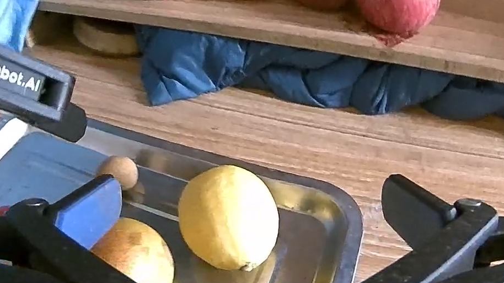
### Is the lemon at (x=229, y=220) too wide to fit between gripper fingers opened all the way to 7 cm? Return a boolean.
False

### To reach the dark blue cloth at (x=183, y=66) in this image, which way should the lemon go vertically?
Up.

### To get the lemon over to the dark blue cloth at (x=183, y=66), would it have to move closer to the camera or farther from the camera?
Farther.

